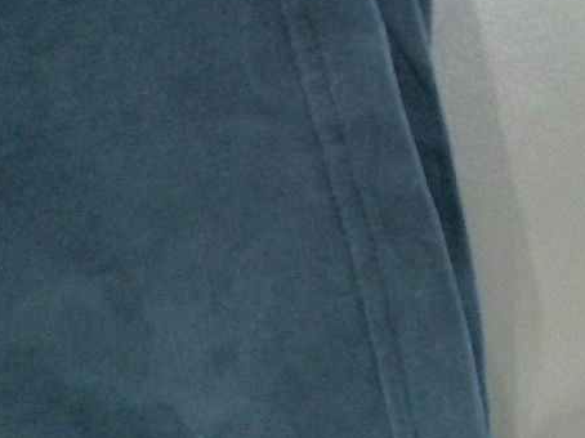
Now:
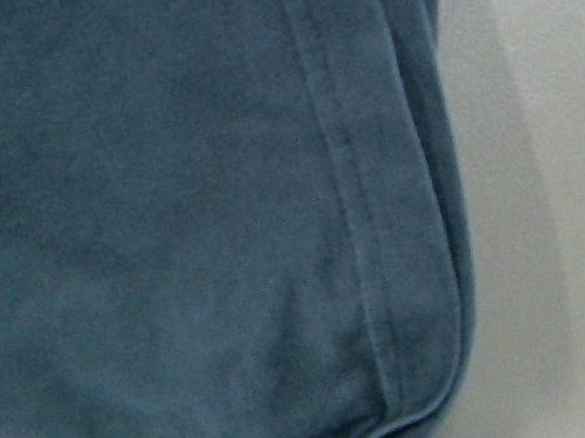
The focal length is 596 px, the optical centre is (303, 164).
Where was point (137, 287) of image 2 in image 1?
[137, 283]
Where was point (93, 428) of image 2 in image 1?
[92, 423]
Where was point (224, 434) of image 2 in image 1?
[222, 431]
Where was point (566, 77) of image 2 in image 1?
[563, 79]
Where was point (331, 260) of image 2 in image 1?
[329, 258]
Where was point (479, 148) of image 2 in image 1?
[477, 148]
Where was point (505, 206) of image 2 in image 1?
[503, 206]
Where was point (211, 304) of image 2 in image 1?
[211, 300]
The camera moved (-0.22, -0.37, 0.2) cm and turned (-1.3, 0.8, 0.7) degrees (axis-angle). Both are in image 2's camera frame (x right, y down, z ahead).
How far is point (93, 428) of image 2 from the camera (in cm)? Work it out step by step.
Same point in image 1: (92, 423)
Lens distortion: small
Without the rotation = (92, 423) rotated by (1.3, -0.8, -0.7) degrees = (88, 411)
Parallax in y = 411 - 428 = -17 px
Pixels from centre = 411 - 164 = 247 px
Depth = (focal length × move down - pixels from centre × move ahead) / parallax = (596 × (-0.37) - 247 × 0.2) / (-17) = (-220.52 - 49.4) / (-17) = -269.92 / (-17) = 15.9 cm
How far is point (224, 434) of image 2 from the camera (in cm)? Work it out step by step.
Same point in image 1: (222, 431)
Lens distortion: small
Without the rotation = (222, 431) rotated by (1.3, -0.8, -0.7) degrees = (218, 416)
Parallax in y = 416 - 434 = -18 px
Pixels from centre = 416 - 164 = 252 px
Depth = (focal length × move down - pixels from centre × move ahead) / parallax = (596 × (-0.37) - 252 × 0.2) / (-18) = (-220.52 - 50.4) / (-18) = -270.92 / (-18) = 15.1 cm
